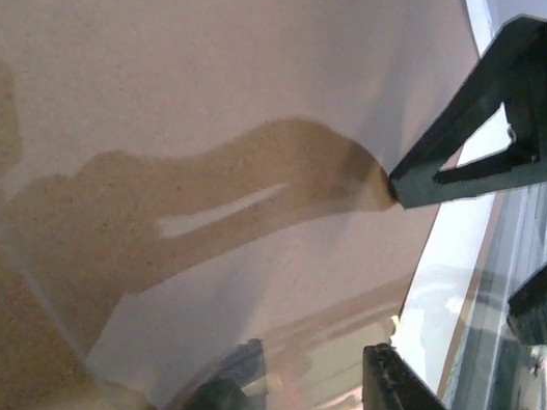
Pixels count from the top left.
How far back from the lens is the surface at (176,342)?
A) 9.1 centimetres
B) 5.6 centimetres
A) 9.1 centimetres
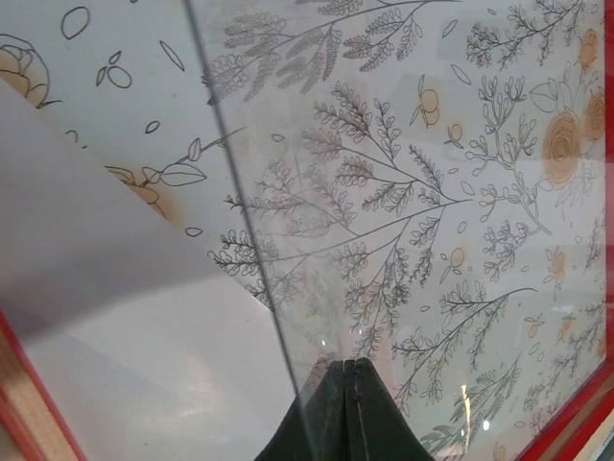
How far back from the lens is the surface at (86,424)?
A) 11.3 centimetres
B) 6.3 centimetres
A) 11.3 centimetres
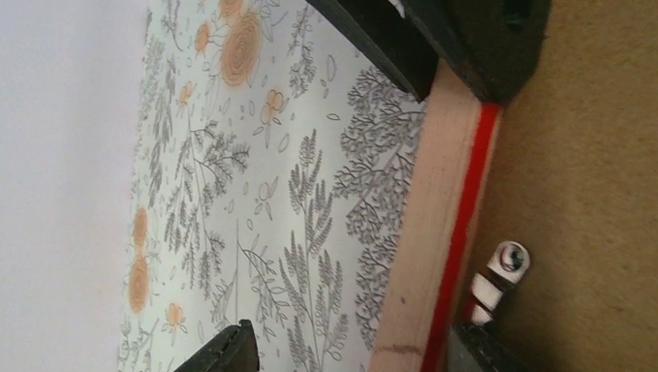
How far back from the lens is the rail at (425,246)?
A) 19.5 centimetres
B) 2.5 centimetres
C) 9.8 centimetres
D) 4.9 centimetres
C) 9.8 centimetres
